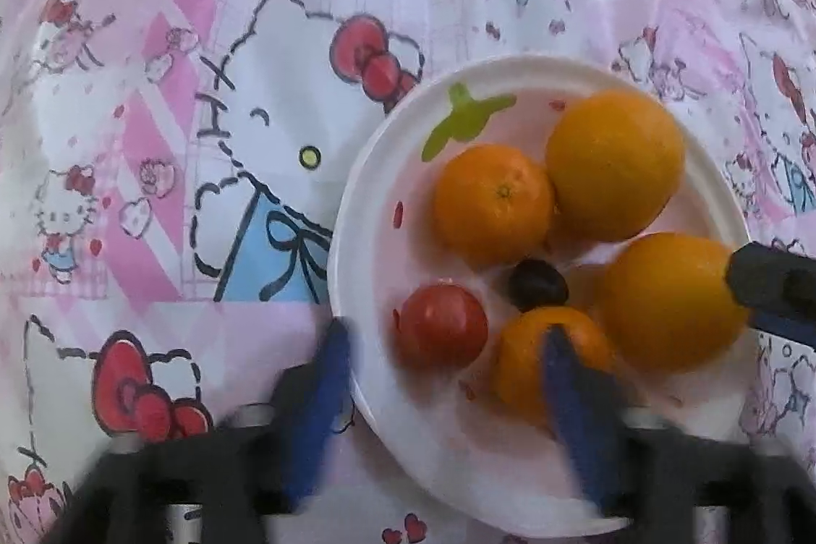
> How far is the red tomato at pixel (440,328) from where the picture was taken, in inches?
5.2 inches
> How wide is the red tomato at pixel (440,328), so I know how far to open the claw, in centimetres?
3.0 centimetres
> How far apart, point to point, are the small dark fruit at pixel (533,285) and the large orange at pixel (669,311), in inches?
2.0 inches
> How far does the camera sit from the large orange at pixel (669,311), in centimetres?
13.4 centimetres
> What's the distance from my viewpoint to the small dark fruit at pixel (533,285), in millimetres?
160 millimetres
